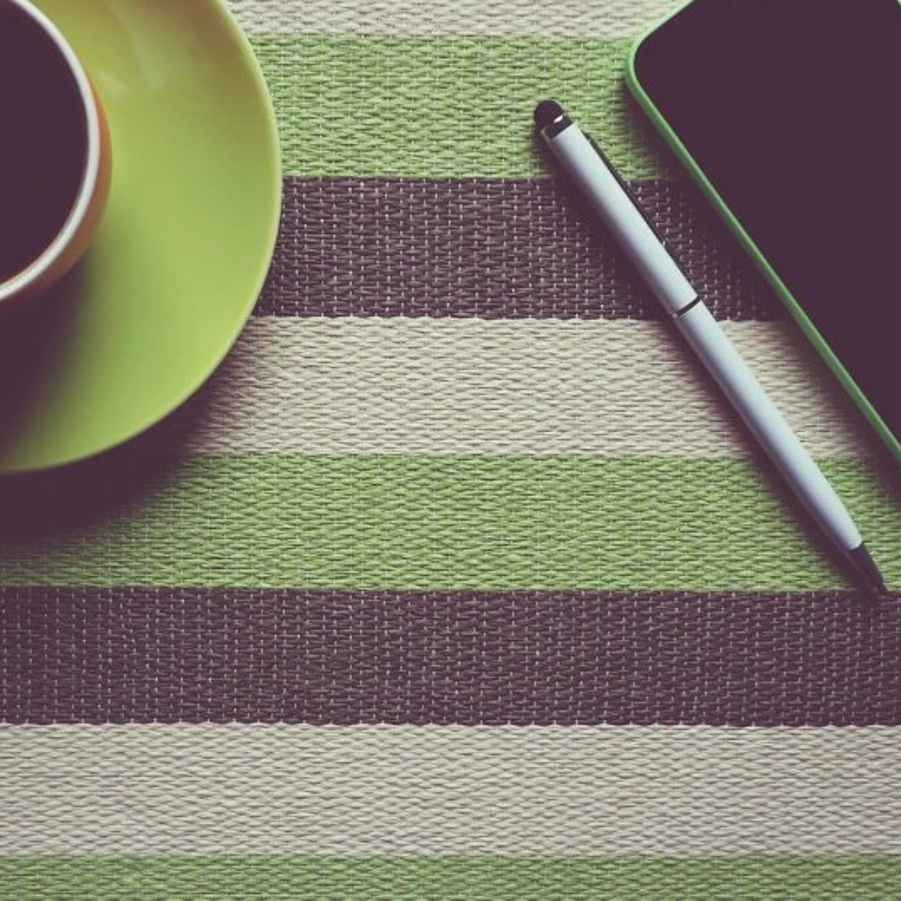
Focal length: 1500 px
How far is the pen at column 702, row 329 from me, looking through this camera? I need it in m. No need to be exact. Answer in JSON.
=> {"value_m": 0.34}
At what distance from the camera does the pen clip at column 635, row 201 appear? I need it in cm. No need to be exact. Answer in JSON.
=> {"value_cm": 34}
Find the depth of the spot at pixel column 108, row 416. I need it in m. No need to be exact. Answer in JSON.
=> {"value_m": 0.31}
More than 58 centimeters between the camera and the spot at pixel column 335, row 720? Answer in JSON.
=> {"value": false}
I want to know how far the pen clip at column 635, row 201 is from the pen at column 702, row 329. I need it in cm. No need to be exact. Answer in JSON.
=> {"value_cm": 3}
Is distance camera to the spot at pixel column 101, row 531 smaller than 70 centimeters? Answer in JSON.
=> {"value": true}
